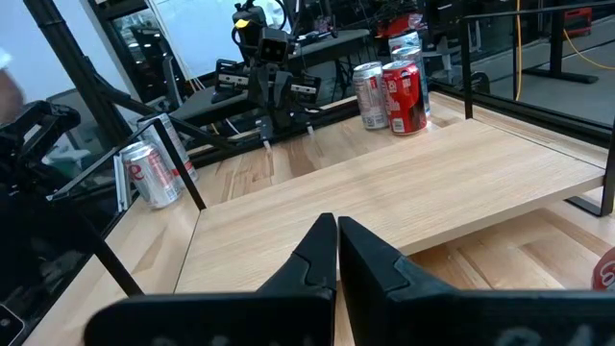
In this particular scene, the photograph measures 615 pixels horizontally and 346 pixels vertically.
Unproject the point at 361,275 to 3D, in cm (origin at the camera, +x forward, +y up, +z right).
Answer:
(7.3, -2.4, 1.1)

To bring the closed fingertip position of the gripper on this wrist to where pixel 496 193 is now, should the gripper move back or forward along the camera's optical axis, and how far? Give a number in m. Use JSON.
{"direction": "forward", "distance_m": 0.173}

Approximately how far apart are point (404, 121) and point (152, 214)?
487mm

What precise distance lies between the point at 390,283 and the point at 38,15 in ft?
2.643

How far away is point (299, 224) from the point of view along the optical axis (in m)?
0.332

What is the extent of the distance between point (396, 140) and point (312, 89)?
6.95 inches

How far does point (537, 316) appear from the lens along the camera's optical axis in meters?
0.035

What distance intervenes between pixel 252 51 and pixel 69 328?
478mm

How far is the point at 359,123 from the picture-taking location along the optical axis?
0.685 m

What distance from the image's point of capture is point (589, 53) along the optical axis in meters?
2.962

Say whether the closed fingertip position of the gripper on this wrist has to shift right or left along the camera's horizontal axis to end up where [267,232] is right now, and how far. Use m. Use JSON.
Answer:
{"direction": "left", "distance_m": 0.060}

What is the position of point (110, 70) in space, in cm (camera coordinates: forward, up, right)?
(325.4, 108.1, -215.4)

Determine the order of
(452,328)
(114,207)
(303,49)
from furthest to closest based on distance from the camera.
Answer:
1. (303,49)
2. (114,207)
3. (452,328)

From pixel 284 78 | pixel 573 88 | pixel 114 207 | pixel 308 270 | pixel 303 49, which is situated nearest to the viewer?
pixel 308 270

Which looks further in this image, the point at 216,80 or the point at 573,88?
the point at 573,88

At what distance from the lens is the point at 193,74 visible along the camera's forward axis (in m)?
2.983

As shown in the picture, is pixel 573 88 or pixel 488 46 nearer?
pixel 573 88

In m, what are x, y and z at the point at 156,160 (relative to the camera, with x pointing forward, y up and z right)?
(0.572, 0.024, -0.291)

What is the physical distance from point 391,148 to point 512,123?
21.7cm

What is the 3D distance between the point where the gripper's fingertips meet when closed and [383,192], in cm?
24.0

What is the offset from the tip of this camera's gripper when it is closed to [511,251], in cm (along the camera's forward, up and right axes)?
(16.9, -5.2, 16.8)

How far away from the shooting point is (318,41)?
1.127 meters

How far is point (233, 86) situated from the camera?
534mm

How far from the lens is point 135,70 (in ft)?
10.785

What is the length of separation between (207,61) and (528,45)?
11.689 ft

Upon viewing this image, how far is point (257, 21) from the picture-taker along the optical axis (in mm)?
551

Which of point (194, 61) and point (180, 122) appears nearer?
point (180, 122)
